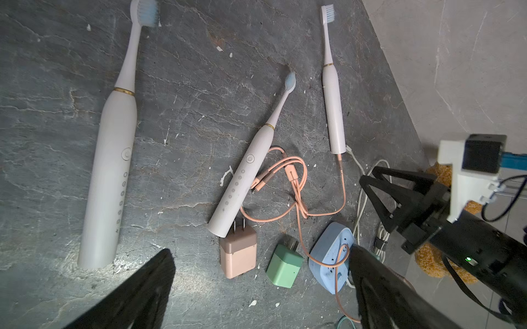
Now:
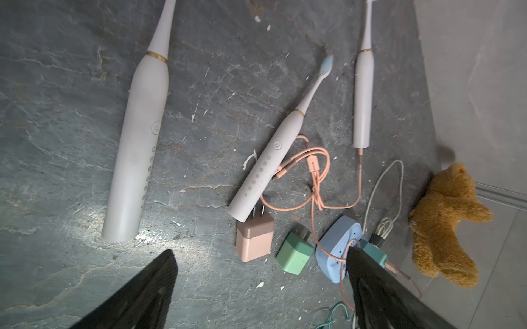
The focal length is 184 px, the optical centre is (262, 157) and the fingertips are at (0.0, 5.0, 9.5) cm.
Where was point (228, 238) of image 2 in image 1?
[212, 256]
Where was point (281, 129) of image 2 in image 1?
[253, 144]
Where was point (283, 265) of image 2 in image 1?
[273, 279]
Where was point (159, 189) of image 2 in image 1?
[136, 213]
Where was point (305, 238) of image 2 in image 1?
[293, 249]
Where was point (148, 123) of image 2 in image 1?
[119, 150]
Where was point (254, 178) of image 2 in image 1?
[230, 193]
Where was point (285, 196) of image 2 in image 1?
[268, 208]
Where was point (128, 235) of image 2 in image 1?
[104, 261]
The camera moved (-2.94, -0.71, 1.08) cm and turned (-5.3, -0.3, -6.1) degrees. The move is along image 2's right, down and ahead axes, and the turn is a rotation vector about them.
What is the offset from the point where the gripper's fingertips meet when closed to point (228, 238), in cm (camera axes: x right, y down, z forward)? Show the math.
Match in image 1: (212, 256)
Lens distortion: small
Corrected for the turn = (212, 256) rotated by (5.3, 0.3, 6.1) degrees = (206, 229)
Shift in x = 206 - 228 = -22 px
Pixels from centre = 206 - 262 = -56 px
Depth = (focal length * move right - pixels from centre * move ahead) / shift = (184 * (-2.94) - (-56) * 1.08) / (-22) = (-540.96 - (-60.48)) / (-22) = -480.48 / (-22) = 21.8 cm
Right of the camera ≈ -4.1 cm
Down from the camera ≈ 9.0 cm
From the fingertips = (right, down, depth) - fingertips = (-4.1, 9.0, 21.8) - (0.0, 5.0, 9.5) = (-4.1, 4.0, 12.3) cm
Would closing now pinch that exact spot? no
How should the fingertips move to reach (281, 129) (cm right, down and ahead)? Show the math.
Match in image 1: (253, 144)
Lens distortion: small
Corrected for the turn = (253, 144) rotated by (5.3, 0.3, 6.1) degrees = (256, 126)
Shift in x = 256 - 281 = -25 px
Pixels from centre = 256 - 262 = -6 px
Depth = (focal length * move right - pixels from centre * move ahead) / shift = (184 * (-2.94) - (-6) * 1.08) / (-25) = (-540.96 - (-6.48)) / (-25) = -534.48 / (-25) = 21.4 cm
Right of the camera ≈ 2.1 cm
Down from the camera ≈ -3.0 cm
From the fingertips = (right, down, depth) - fingertips = (2.1, -3.0, 21.4) - (0.0, 5.0, 9.5) = (2.1, -8.0, 11.9) cm
Would closing now pinch that exact spot? no
